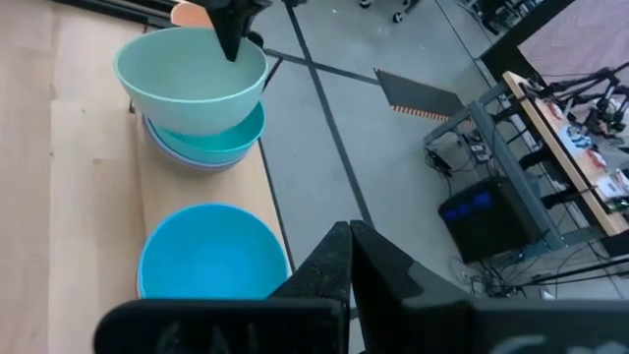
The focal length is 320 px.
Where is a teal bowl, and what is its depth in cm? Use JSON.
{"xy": [208, 153], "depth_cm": 38.7}
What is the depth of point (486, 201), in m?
2.10
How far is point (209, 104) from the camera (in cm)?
30.6
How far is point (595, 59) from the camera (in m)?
3.56
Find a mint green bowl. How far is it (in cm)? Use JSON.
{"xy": [195, 91], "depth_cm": 39.8}
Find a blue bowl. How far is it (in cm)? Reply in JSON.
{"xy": [212, 254], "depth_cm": 40.7}
